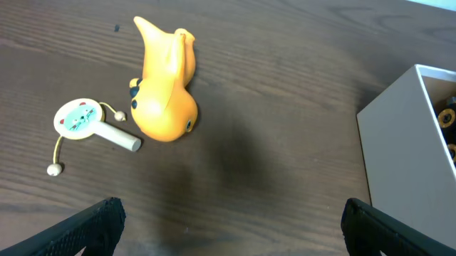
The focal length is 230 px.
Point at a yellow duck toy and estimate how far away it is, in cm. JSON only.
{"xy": [164, 104], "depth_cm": 21.8}
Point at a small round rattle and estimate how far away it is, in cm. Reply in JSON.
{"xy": [80, 116], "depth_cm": 25.8}
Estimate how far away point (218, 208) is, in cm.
24.1
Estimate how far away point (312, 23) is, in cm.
41.4
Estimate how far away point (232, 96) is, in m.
0.311
